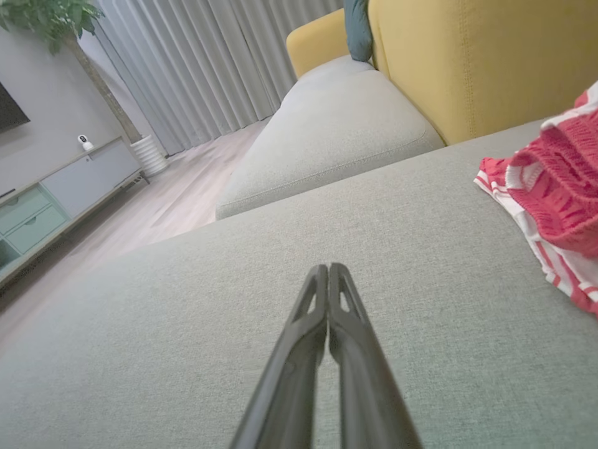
In this image, which is closer: the spot at pixel column 583, row 152 or the spot at pixel column 180, row 38? Tell me briefly.
the spot at pixel column 583, row 152
What's the as-the-crow-flies distance from the spot at pixel column 96, row 54 to the spot at pixel column 491, row 259? Tell me briefly.
~175.1 in
Is the separation between the spot at pixel column 335, row 160 and the camera under 10 in?
No.
What is the distance between the camera and the spot at pixel column 252, row 214? Tell me briefly.
It's about 20.3 in away.
